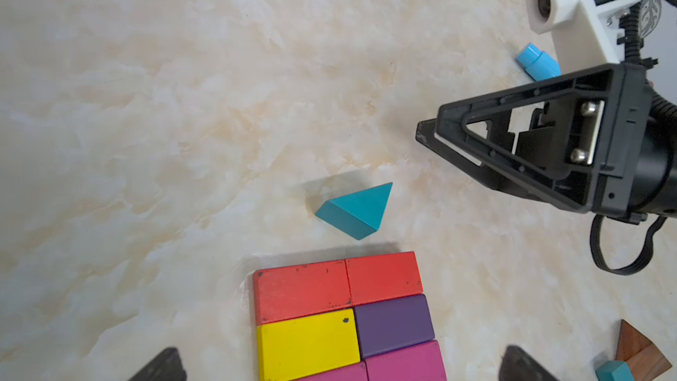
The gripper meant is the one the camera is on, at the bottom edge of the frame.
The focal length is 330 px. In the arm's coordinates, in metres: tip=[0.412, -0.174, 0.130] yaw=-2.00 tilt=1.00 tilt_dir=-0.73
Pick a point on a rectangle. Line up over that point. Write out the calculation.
Rectangle: pixel (312, 341)
Spot straight below the gripper: (265, 362)
Offset right in the picture ≈ 0.027 m
Offset up in the picture ≈ 0.011 m
Picture right, in the arm's axes = (cos(yaw), sin(yaw)) = (cos(-2.00), sin(-2.00)) = (-0.416, -0.909)
Picture up, in the arm's axes = (-sin(yaw), cos(yaw)) = (0.909, -0.416)
Move = offset right * picture right + offset up * picture up = 0.027 * (-0.416, -0.909) + 0.011 * (0.909, -0.416) = (-0.001, -0.029) m
New position = tip + move = (0.412, -0.174) + (-0.001, -0.029) = (0.411, -0.203) m
Length of the move = sqrt((-0.001)^2 + (-0.029)^2) = 0.029 m
Lined up before moving (within 0.02 m)? 0.029 >= 0.02, so no
